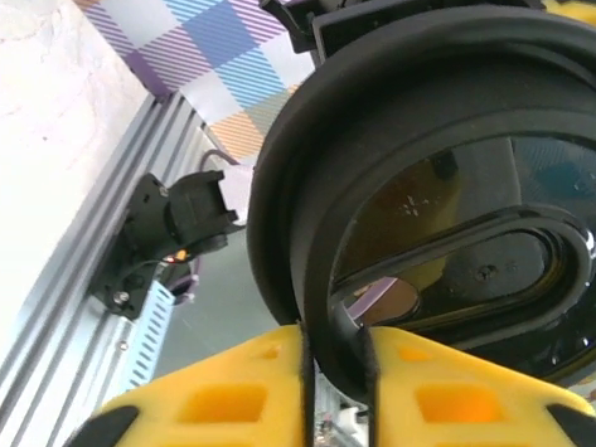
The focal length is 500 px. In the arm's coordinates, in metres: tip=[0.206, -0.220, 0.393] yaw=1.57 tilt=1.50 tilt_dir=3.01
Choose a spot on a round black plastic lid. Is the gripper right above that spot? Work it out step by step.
Round black plastic lid: pixel (484, 229)
Where the gripper would land: (341, 353)
Error right in the picture ≈ -0.007 m, after correcting for the viewing angle (in raw pixels, the point is right of the landing spot)
Error up in the picture ≈ 0.010 m
Picture right, in the arm's axes = (cos(yaw), sin(yaw)) = (cos(1.57), sin(1.57)) = (0.001, 1.000)
Picture up, in the arm's axes = (-sin(yaw), cos(yaw)) = (-1.000, 0.001)
Move = error right × picture right + error up × picture up = -0.007 × (0.001, 1.000) + 0.010 × (-1.000, 0.001) = (-0.010, -0.007) m
New position = tip + move = (0.206, -0.220) + (-0.010, -0.007) = (0.196, -0.227) m
Length of the move = √((-0.010)² + (-0.007)²) = 0.012 m
Lined up (within 0.02 m)? 0.012 < 0.02, so yes
